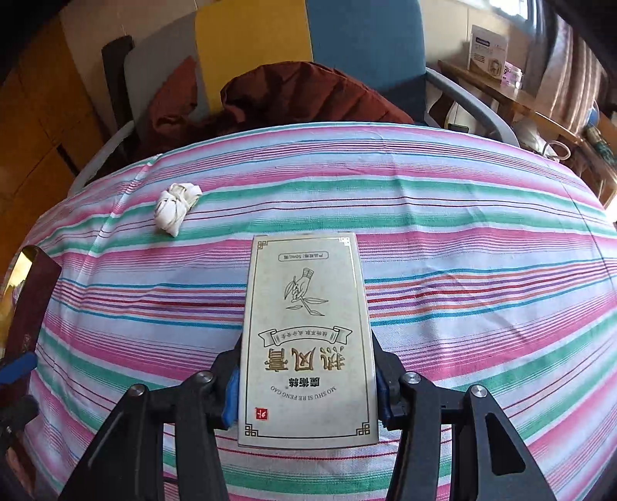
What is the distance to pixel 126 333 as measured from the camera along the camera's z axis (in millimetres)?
145

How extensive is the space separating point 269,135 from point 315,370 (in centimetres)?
28.3

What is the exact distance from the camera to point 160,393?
0.214ft

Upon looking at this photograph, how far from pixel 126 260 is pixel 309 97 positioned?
39.2 centimetres

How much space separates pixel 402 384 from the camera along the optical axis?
7.3 cm

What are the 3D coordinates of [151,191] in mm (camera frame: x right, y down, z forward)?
(-194, -97, 240)

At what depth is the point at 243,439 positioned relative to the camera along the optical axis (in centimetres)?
6.5

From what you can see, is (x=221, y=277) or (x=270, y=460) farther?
(x=221, y=277)

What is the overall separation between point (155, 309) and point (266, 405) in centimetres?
13.2

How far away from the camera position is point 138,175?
0.913ft

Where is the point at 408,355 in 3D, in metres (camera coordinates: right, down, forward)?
(0.060, 0.051, 0.125)

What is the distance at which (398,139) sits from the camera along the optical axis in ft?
0.784

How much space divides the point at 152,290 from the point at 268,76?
420 millimetres

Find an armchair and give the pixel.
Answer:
[347, 46]

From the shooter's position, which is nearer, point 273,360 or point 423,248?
point 273,360

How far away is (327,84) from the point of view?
0.331 m

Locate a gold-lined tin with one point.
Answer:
(23, 278)

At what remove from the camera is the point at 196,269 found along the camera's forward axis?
0.559ft

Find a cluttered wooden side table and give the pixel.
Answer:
(521, 96)

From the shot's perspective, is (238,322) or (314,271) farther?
(238,322)

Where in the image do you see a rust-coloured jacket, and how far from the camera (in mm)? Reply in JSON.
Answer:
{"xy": [309, 96], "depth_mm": 350}

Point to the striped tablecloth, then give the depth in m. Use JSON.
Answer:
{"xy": [482, 308], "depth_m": 0.131}
